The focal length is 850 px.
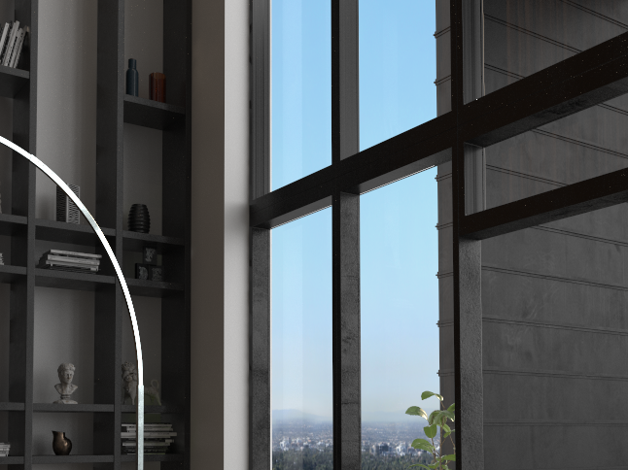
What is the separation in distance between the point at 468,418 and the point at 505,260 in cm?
383

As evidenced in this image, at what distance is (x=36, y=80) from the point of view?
4.94 metres

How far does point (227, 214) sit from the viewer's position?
4986mm

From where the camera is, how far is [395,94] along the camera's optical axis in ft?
14.0

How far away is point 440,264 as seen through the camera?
381 centimetres

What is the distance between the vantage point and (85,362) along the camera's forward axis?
509cm

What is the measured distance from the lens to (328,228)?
4.57m

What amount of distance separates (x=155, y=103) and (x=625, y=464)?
17.3ft

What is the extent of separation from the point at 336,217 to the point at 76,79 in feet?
6.92

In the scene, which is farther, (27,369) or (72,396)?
(72,396)

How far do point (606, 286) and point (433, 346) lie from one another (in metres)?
4.56

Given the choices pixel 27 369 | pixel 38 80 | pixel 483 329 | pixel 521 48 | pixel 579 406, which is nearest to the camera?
pixel 521 48

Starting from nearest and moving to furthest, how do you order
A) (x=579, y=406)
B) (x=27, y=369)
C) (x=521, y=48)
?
(x=521, y=48) < (x=27, y=369) < (x=579, y=406)

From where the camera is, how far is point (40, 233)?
4.94 m

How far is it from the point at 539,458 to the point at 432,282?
3768mm

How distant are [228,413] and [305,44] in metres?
2.10

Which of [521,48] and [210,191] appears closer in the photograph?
[521,48]

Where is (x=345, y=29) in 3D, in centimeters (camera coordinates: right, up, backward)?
(16, 101, -455)

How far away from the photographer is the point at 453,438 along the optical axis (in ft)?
11.7

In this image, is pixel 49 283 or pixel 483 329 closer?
pixel 49 283

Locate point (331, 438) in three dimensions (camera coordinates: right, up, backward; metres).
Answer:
(0.09, -1.04, -4.29)

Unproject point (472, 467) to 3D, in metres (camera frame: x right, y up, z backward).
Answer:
(0.66, -0.95, -3.41)

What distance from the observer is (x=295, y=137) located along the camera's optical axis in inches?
195
